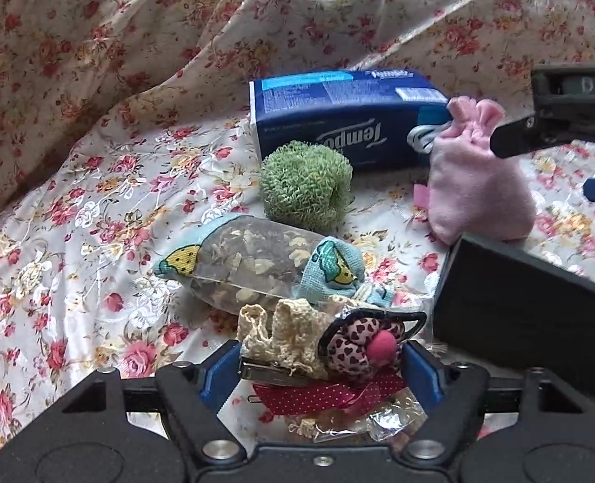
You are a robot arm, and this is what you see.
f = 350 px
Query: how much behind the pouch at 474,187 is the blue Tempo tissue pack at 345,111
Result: 3 cm
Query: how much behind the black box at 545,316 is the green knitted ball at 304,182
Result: 7 cm
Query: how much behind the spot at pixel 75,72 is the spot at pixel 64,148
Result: 5 cm
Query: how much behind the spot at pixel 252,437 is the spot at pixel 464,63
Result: 19 cm
